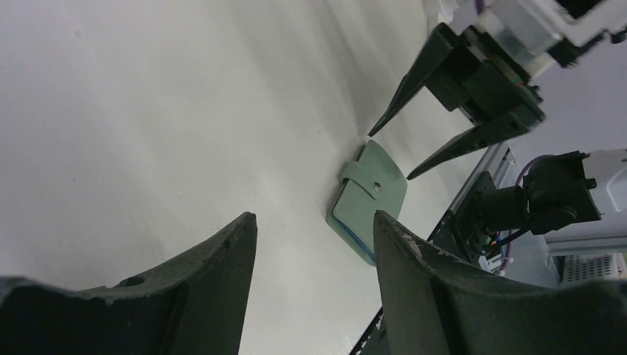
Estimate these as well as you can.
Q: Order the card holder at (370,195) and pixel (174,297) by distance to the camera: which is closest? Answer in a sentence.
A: It's pixel (174,297).
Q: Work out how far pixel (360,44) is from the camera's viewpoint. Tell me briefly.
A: 38.4 centimetres.
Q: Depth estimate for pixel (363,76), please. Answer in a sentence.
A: That's 37.0 centimetres.
